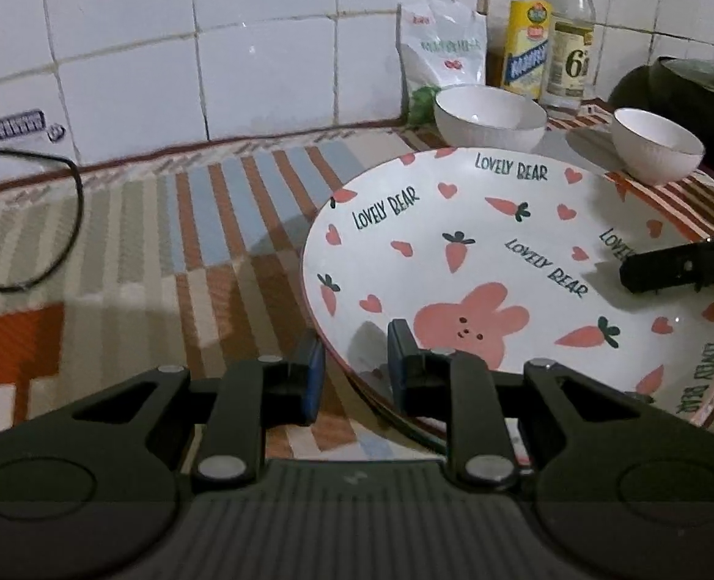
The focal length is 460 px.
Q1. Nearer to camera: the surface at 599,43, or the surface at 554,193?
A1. The surface at 554,193.

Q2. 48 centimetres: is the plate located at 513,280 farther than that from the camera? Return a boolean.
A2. False

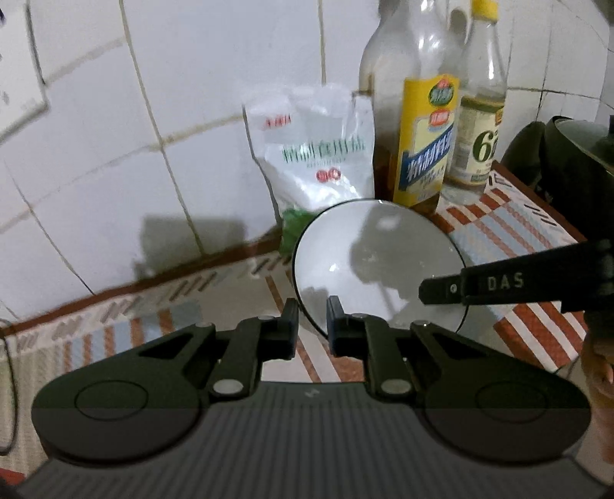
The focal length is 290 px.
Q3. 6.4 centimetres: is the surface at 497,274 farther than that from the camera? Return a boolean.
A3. True

